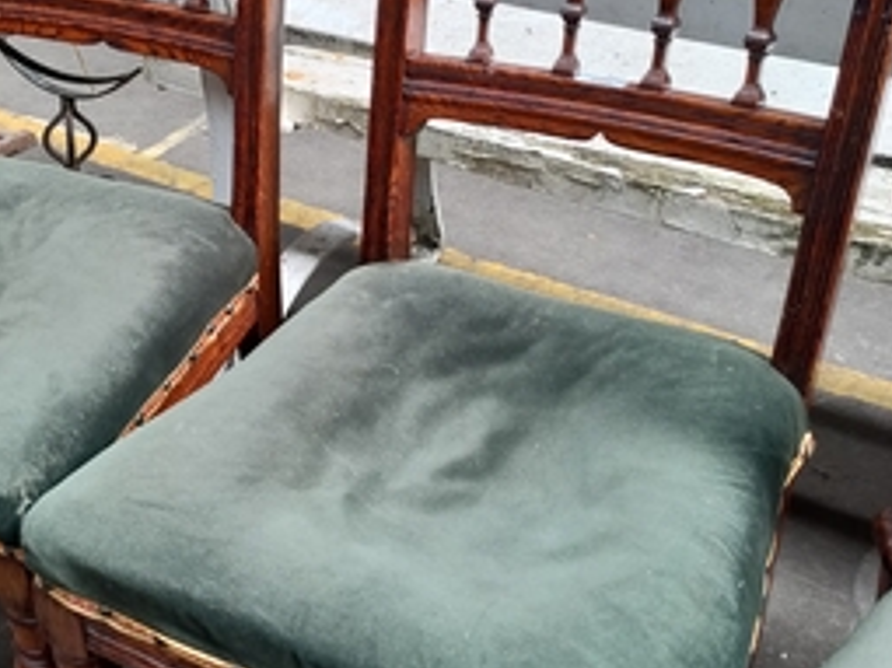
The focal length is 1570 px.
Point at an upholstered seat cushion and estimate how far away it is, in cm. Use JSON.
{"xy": [470, 536], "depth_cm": 108.0}
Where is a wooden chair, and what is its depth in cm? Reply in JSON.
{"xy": [1, 246], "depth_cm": 136.5}
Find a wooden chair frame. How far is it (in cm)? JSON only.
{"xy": [68, 15], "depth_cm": 145.9}
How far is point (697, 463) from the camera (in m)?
1.12
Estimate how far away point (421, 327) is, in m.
1.27
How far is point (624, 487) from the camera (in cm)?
110.5
